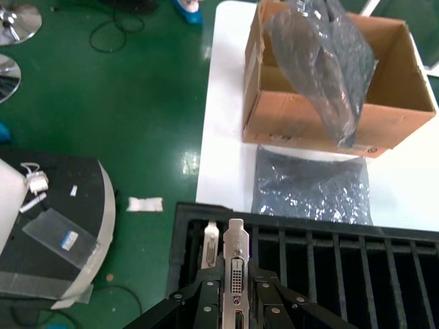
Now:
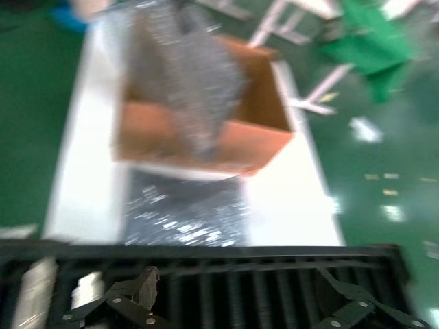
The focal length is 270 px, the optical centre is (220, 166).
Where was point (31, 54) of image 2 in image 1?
[156, 50]
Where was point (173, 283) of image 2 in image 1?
[309, 252]
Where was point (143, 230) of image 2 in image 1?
[274, 204]
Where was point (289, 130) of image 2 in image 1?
[431, 110]
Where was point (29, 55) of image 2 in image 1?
[155, 51]
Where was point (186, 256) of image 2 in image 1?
[323, 229]
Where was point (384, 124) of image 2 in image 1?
out of view
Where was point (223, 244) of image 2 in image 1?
[350, 222]
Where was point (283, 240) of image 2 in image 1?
[413, 226]
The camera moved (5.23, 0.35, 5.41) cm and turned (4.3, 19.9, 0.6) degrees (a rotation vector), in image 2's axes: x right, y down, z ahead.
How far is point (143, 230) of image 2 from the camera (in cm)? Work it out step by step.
Match in image 1: (274, 204)
Lens distortion: small
Corrected for the turn = (274, 204) rotated by (-4.3, -19.9, -0.6) degrees = (180, 225)
Shift in x = 180 - 143 = 37 px
Pixels from centre = 180 - 220 = -40 px
Depth = (focal length · move right - pixels from centre · move ahead) / shift = (270 · 5.23 - (-40) · 5.41) / 37 = (1412.1 - (-216.4)) / 37 = 1628.5 / 37 = 44.0 cm
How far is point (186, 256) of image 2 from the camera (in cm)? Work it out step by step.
Match in image 1: (323, 229)
Lens distortion: small
Corrected for the turn = (323, 229) rotated by (-4.3, -19.9, -0.6) degrees = (226, 245)
Shift in x = 226 - 186 = 40 px
Pixels from centre = 226 - 220 = 6 px
Depth = (focal length · move right - pixels from centre · move ahead) / shift = (270 · 5.23 - 6 · 5.41) / 40 = (1412.1 - 32.46) / 40 = 1379.64 / 40 = 34.5 cm
